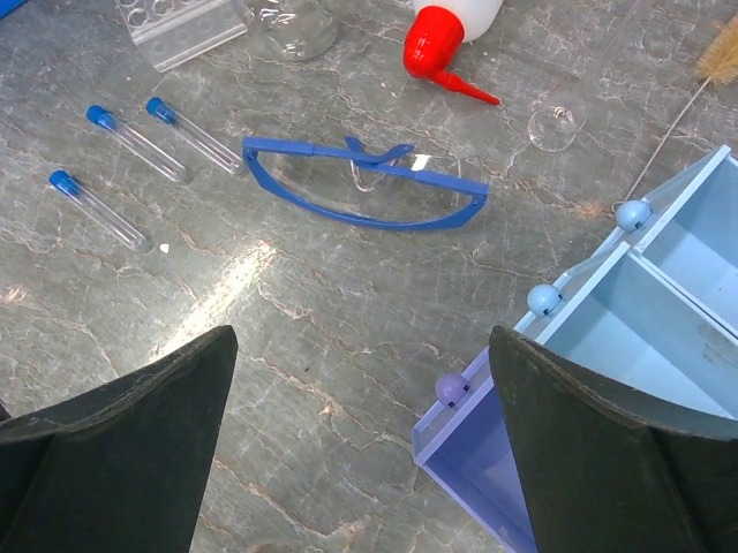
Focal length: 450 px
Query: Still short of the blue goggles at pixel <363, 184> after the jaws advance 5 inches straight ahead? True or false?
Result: true
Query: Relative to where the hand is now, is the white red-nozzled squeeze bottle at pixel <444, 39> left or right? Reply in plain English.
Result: Right, as far as I can tell.
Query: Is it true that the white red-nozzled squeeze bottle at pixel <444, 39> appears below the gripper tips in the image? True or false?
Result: False.
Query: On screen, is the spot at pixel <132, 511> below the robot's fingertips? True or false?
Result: True.
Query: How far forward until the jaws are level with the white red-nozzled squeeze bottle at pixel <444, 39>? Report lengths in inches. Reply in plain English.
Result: About 8.6 inches.
